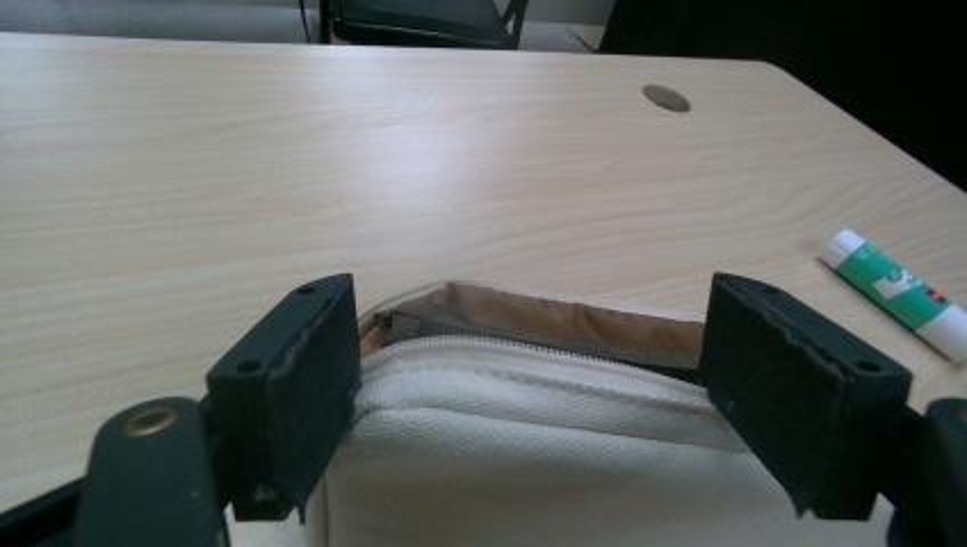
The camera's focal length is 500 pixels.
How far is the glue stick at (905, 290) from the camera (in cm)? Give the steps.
True size: about 2.8 cm
Edge pixels: (887, 314), (916, 276)
Apparent size = sqrt((916 - 887)^2 + (314 - 276)^2) = 48 px
Distance = focal length * true size / apparent size = 500 * 2.8 / 48 = 29.2 cm
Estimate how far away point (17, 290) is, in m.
0.20
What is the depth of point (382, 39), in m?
1.01
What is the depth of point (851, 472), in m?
0.07
